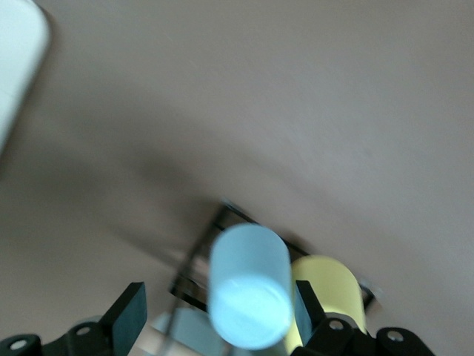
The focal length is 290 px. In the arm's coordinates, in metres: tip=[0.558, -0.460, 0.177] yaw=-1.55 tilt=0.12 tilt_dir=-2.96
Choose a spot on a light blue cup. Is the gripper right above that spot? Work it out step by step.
Light blue cup: pixel (249, 303)
Going straight down, the gripper lands at: (224, 244)
Offset right in the image ≈ 0.016 m
Offset up in the image ≈ -0.025 m
Image right, in the arm's axes = (cos(yaw), sin(yaw)) = (cos(-1.55), sin(-1.55)) = (0.021, -1.000)
Image up, in the arm's axes = (-sin(yaw), cos(yaw)) = (1.000, 0.021)
Move = offset right × image right + offset up × image up = 0.016 × (0.021, -1.000) + (-0.025) × (1.000, 0.021) = (-0.025, -0.017) m
Goal = tip + move = (0.558, -0.460) + (-0.025, -0.017) = (0.533, -0.477) m
Distance to move = √((-0.025)² + (-0.017)²) = 0.030 m
Lined up (within 0.02 m)? 0.030 ≥ 0.02, so no
